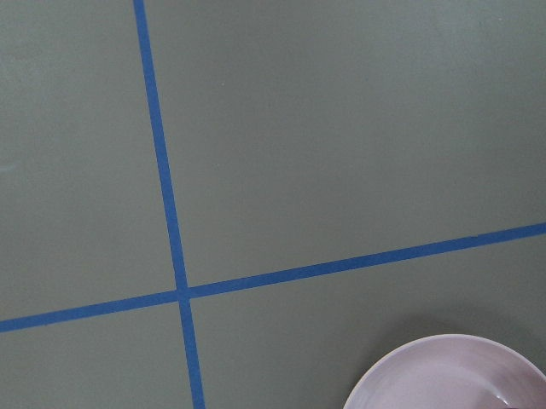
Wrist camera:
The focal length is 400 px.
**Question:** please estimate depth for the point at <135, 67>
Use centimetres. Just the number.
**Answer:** 37.4

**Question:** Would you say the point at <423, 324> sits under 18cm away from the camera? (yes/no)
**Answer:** no

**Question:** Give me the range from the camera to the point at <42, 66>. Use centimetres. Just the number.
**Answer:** 37.4

